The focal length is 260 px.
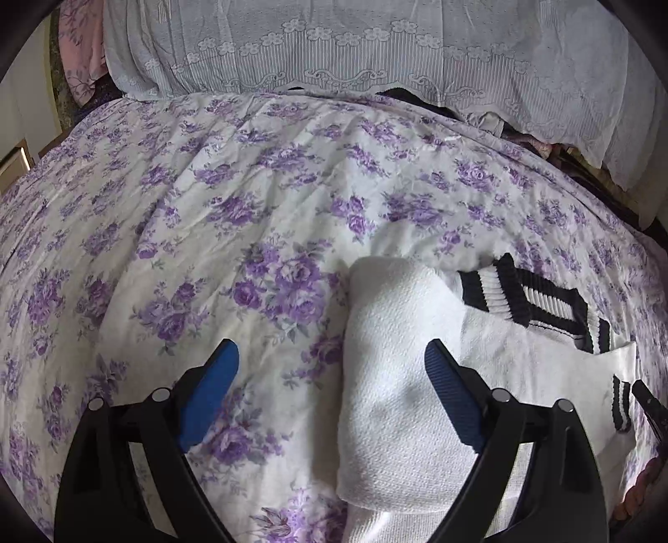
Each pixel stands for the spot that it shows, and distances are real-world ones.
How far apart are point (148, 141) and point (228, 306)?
15.63 inches

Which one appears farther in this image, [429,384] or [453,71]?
[453,71]

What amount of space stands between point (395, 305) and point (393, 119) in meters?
0.36

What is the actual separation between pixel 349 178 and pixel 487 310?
17.3cm

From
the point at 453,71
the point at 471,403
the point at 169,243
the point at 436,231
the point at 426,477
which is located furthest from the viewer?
the point at 453,71

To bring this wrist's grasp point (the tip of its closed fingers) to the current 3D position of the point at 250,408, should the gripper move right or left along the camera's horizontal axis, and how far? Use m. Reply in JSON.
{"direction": "left", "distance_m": 0.040}

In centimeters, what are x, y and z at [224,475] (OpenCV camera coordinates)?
(-5.1, 9.7, 8.7)

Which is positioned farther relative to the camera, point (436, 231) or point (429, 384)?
point (436, 231)

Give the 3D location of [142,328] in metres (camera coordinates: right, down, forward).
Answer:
(-0.118, 0.034, 0.126)

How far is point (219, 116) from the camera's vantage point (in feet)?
1.16

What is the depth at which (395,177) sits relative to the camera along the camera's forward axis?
0.945 ft

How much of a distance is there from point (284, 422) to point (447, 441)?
0.301ft

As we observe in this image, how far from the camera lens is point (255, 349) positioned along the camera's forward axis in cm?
13.1

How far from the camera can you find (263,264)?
0.544 ft

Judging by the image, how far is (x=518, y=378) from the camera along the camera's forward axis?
0.13 metres

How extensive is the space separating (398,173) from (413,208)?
71mm

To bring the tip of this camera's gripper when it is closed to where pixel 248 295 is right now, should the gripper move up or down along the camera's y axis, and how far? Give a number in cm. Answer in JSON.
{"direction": "up", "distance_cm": 2.2}

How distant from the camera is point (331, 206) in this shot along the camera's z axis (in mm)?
212

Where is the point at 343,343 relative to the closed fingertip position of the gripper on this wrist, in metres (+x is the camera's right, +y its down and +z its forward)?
(0.007, 0.005, 0.013)

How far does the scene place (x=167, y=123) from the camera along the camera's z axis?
1.169 feet

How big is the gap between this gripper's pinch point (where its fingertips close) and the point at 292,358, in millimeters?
23

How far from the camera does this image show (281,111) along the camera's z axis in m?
0.35

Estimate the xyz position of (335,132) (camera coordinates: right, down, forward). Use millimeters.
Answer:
(6, -187, 303)

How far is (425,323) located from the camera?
14.5cm

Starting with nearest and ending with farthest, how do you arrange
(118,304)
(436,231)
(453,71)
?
(118,304), (436,231), (453,71)

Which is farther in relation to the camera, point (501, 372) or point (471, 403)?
point (501, 372)

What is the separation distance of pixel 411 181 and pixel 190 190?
0.25m
